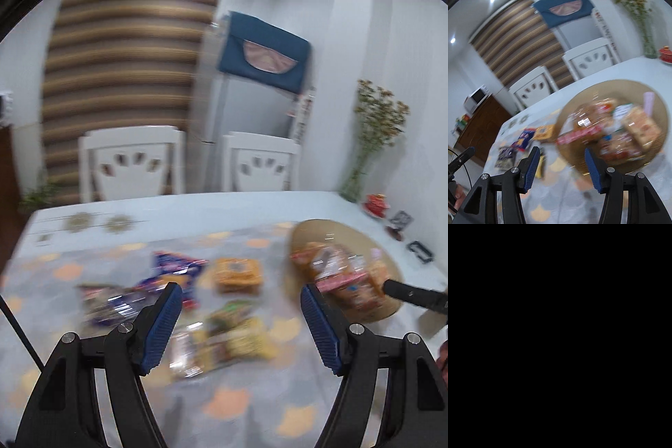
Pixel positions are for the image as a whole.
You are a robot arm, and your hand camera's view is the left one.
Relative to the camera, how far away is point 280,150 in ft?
2.71

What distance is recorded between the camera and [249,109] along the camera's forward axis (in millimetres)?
1060

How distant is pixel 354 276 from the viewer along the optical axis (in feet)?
0.91

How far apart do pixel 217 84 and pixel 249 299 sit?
1.04m

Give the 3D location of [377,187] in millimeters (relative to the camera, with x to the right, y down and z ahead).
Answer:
(689, -173, 763)

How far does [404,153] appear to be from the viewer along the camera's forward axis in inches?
23.87

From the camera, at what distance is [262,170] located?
832 millimetres

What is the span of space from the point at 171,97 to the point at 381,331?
1.76 metres

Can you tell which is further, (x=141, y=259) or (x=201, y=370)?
(x=141, y=259)

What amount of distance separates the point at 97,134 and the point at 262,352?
29.02 inches

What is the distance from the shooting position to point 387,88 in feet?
1.67

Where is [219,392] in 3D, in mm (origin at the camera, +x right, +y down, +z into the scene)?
(-10, 205, 199)

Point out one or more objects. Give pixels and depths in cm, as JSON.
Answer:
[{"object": "table", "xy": [207, 210], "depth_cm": 55.8}]

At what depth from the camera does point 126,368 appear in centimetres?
5.3

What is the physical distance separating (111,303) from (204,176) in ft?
3.46

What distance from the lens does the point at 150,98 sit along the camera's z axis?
1.33 meters

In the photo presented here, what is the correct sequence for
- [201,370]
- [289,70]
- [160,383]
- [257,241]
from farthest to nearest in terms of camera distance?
[289,70] → [257,241] → [201,370] → [160,383]

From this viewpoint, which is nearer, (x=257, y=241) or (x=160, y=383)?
(x=160, y=383)
